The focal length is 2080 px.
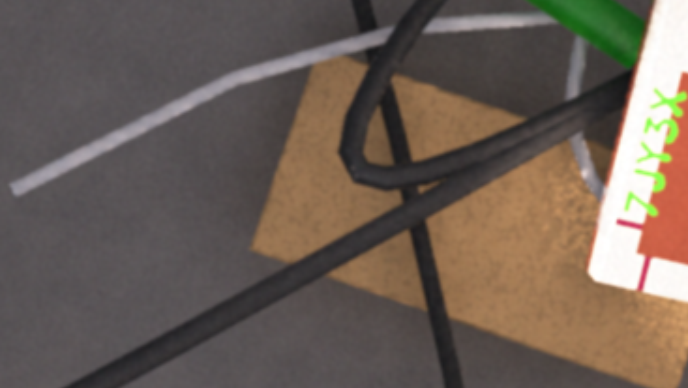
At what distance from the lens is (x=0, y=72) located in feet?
1.845

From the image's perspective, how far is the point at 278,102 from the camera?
562 millimetres

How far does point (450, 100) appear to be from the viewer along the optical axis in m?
0.535

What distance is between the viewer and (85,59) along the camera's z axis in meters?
0.562
